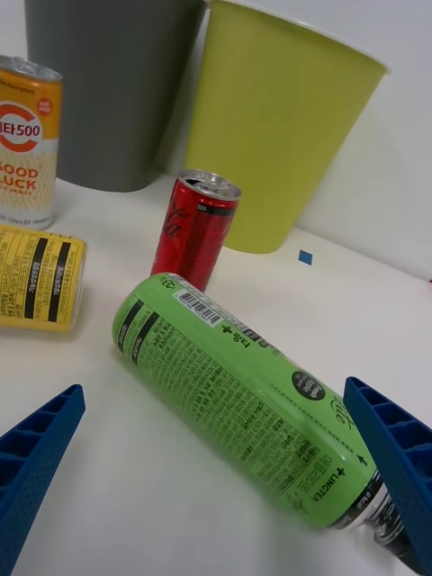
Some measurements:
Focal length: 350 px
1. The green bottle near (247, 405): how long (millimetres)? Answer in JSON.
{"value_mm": 185}
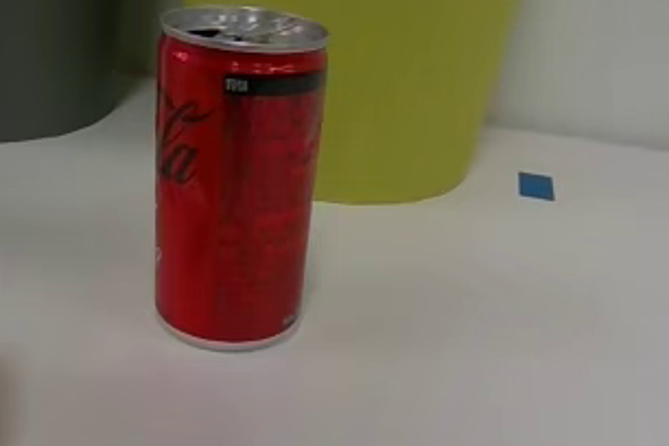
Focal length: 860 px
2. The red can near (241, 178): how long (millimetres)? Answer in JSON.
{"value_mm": 111}
